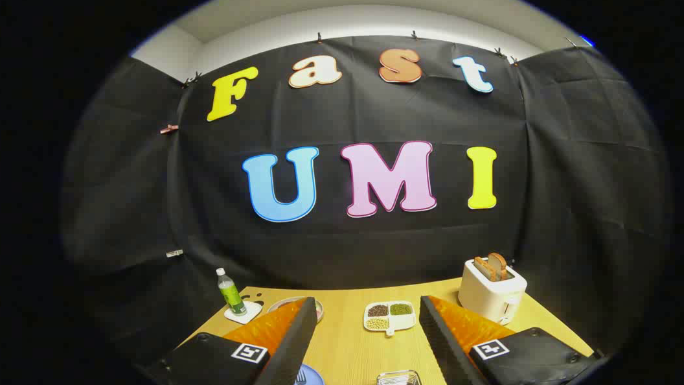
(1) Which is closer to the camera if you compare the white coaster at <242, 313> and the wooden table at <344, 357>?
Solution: Closer: the wooden table
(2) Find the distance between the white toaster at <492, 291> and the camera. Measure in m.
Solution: Around 0.351 meters.
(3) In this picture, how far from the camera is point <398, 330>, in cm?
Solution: I'd say 45.6 centimeters.
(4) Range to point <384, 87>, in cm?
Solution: I'd say 76.4 centimeters.
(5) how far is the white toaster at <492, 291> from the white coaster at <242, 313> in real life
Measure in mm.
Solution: ~803 millimeters
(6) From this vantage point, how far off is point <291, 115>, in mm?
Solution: The camera is 821 millimeters from point <291, 115>.
